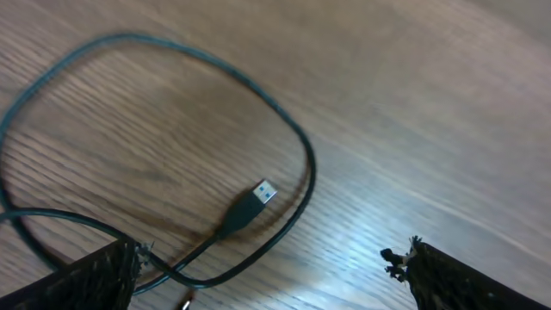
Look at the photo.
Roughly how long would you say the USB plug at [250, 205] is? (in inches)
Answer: 2
